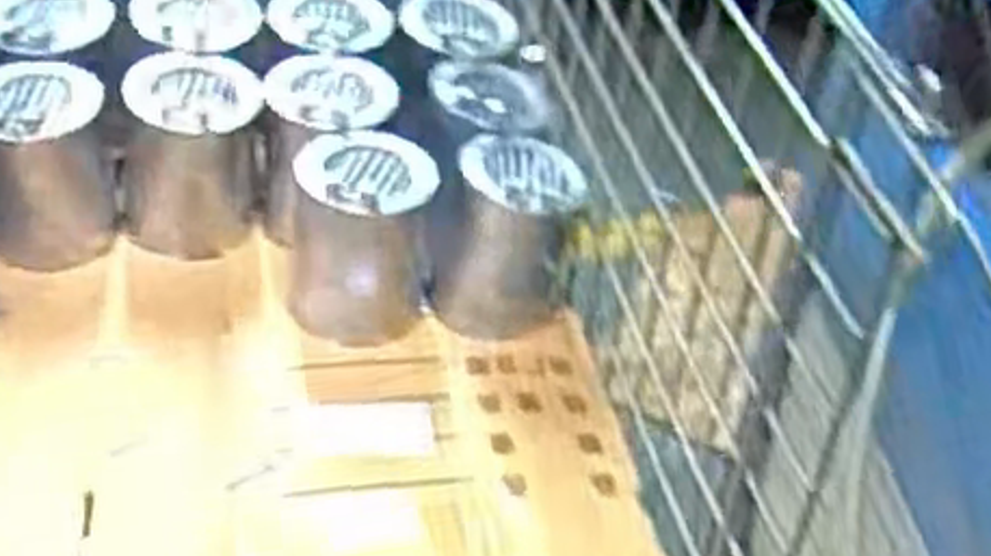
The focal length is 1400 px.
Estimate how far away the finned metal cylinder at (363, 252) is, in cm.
91.3
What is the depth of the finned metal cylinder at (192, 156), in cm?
97.1
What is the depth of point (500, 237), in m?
0.898
